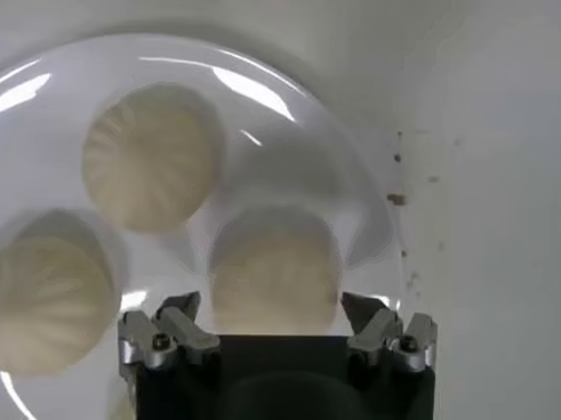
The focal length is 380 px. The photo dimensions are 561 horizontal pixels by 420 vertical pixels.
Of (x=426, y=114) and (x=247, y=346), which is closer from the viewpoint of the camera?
(x=247, y=346)

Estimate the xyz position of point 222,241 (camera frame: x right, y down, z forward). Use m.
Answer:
(-0.039, 0.021, 0.248)

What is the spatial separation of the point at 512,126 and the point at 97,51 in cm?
29.4

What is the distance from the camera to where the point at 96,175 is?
21.9 centimetres

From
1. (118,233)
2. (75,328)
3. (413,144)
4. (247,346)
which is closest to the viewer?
(247,346)

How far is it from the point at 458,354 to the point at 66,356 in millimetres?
266

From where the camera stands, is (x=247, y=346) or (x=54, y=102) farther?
(x=54, y=102)

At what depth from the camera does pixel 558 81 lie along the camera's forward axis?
303 mm

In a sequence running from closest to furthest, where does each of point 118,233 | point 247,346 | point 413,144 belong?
point 247,346, point 118,233, point 413,144

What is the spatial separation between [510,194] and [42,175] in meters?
0.329

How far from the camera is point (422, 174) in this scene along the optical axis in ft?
0.919

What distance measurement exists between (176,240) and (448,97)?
0.220 meters

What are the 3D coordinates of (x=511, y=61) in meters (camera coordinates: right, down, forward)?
(0.173, -0.112, 0.296)

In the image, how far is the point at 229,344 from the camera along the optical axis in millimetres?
157

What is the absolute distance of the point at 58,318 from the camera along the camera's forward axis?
20.2 cm

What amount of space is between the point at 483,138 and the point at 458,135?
21mm

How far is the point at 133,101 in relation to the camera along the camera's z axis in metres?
0.226

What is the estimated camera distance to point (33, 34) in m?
0.230

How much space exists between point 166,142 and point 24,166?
0.307ft

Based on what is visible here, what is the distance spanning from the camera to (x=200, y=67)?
227 millimetres

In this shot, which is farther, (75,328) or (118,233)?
(118,233)

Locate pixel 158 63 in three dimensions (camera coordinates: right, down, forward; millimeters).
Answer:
(-74, -88, 223)

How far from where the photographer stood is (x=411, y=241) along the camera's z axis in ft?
0.912
